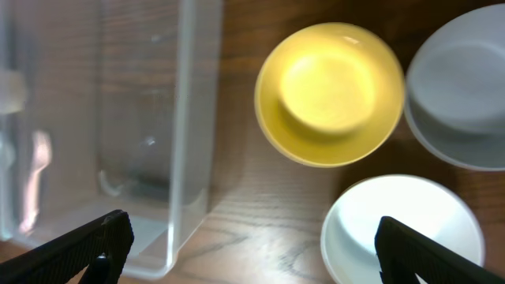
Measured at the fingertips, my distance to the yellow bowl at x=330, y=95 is 19.4cm.
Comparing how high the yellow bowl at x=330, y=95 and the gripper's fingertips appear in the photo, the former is higher.
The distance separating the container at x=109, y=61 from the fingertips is 31.0cm.
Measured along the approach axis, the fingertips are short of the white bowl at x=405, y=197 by 12.8cm.
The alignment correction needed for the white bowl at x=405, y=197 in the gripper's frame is 14.8cm right and 7.9cm down.
